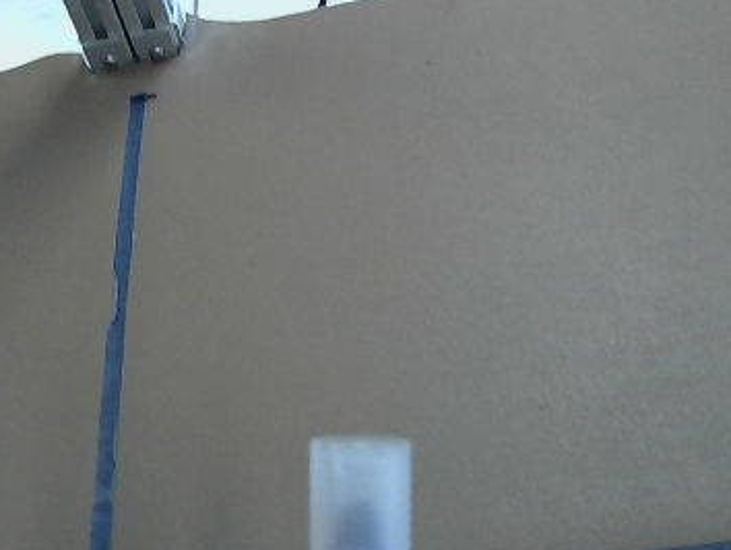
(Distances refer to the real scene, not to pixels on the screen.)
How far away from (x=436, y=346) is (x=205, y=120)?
226 millimetres

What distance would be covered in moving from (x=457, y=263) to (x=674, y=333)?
108 millimetres

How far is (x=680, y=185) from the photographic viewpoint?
502mm

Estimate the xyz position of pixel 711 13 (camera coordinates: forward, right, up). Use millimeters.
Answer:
(580, 200, 152)

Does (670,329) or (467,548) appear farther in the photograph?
(670,329)

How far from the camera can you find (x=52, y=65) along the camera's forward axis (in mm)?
649

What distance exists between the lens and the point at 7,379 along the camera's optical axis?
0.48 meters

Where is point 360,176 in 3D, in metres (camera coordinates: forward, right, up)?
(0.540, -0.003, 0.055)

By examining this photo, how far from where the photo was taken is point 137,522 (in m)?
0.42

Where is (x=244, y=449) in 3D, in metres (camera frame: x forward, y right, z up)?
(0.439, -0.056, -0.081)

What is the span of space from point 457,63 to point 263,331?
0.714 feet

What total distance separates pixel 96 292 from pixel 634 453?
28.7 centimetres

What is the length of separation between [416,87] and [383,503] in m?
0.46

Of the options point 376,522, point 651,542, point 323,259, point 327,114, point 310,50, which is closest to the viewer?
point 376,522

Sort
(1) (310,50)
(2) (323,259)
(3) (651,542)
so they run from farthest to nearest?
1. (1) (310,50)
2. (2) (323,259)
3. (3) (651,542)

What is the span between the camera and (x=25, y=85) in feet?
2.10

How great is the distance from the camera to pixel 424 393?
0.45 meters

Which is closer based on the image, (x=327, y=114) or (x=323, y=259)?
(x=323, y=259)

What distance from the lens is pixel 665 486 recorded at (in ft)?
1.32

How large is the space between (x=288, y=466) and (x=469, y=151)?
0.691ft

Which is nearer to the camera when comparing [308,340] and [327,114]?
[308,340]

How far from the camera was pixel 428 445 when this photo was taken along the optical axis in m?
0.43

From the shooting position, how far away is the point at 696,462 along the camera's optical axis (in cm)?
40.6
